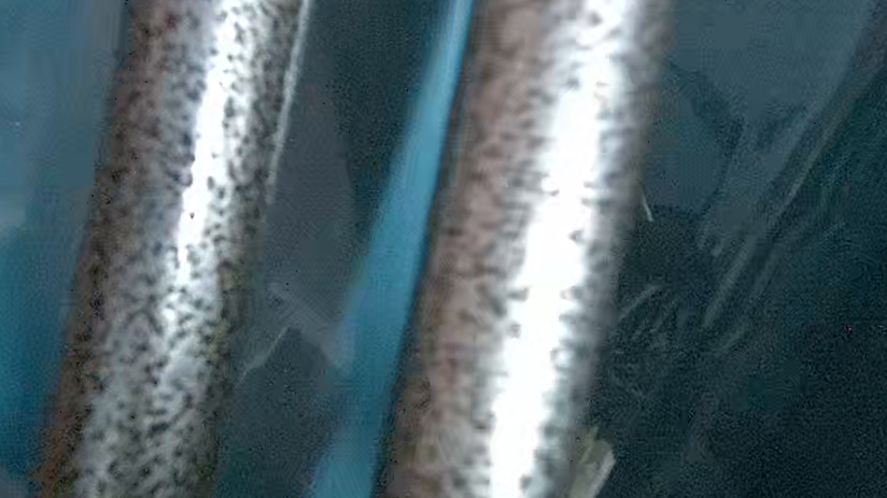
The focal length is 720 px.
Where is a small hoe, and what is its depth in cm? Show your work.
Position in the image: (508, 238)
Opposite edges: (438, 195), (629, 233)
Size in pixels = √((629 − 438)² + (233 − 195)²) = 195 px
True size ≈ 1.9 cm
Distance = focal length × true size / size in pixels = 720 × 1.9 / 195 = 7.0 cm
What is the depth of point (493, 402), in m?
0.070
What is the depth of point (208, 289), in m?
0.085
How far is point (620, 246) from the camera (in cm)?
7.3
